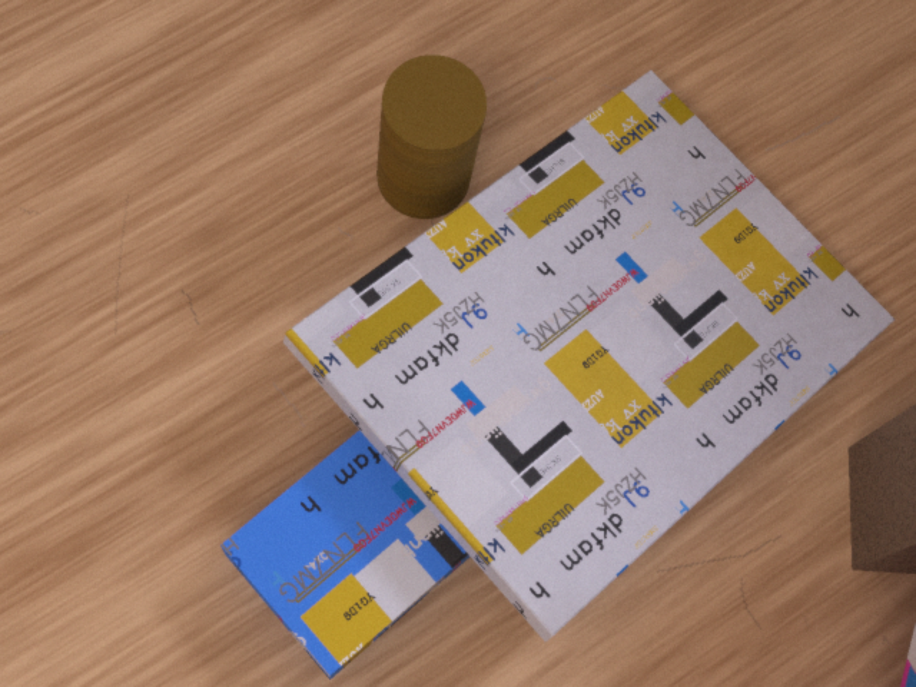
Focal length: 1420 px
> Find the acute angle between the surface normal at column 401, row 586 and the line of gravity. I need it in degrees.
Around 0 degrees.
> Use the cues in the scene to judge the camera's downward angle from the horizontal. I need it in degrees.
Around 72 degrees.
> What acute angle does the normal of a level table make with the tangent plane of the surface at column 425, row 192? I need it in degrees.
Around 0 degrees.
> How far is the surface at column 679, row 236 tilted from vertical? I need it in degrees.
Around 80 degrees.
